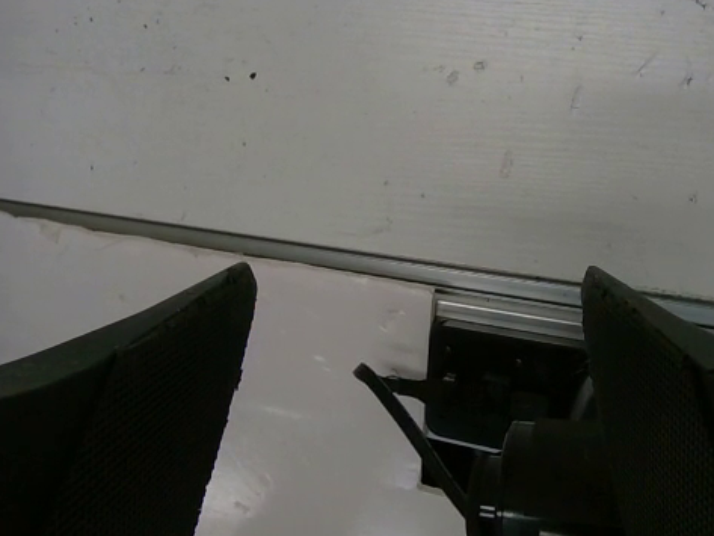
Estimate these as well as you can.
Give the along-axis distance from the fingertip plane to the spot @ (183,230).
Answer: about 14.3 centimeters
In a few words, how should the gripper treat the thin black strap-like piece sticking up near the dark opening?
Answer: Gently, without yanking or snagging it.
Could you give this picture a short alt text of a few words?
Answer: Gripper above scuffed white surfaces and a dark recess
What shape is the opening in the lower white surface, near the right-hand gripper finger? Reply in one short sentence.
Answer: It looks roughly rectangular.
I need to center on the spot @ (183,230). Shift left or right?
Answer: left
